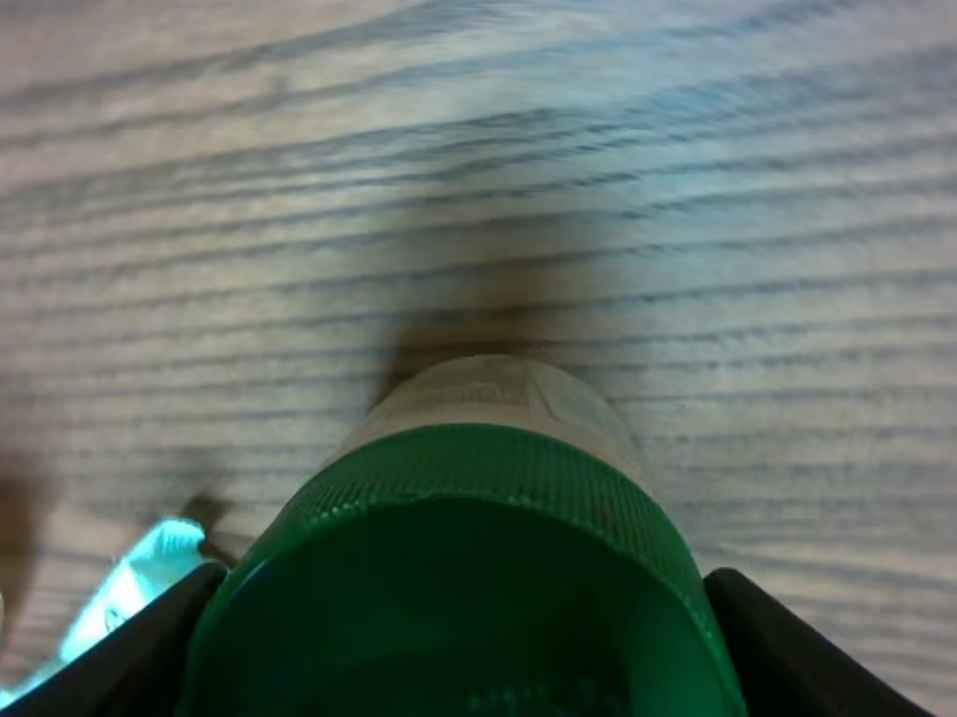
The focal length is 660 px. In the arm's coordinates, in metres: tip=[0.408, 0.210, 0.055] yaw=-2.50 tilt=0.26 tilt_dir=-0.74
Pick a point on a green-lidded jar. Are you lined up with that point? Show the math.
Green-lidded jar: at (461, 590)
Going straight down, the gripper lands at: (483, 603)
Error right in the picture ~ -0.001 m
Error up in the picture ~ 0.017 m
Picture right, in the arm's axes = (cos(yaw), sin(yaw)) = (cos(-2.50), sin(-2.50)) = (-0.801, -0.598)
Picture up, in the arm's axes = (-sin(yaw), cos(yaw)) = (0.598, -0.801)
Move = error right * picture right + error up * picture up = -0.001 * (-0.801, -0.598) + 0.017 * (0.598, -0.801) = (0.011, -0.013) m
Goal = tip + move = (0.408, 0.210) + (0.011, -0.013) = (0.419, 0.197) m
Length of the move = sqrt(0.011**2 + (-0.013)**2) = 0.017 m
Lined up (within 0.02 m)? 0.017 < 0.02, so yes
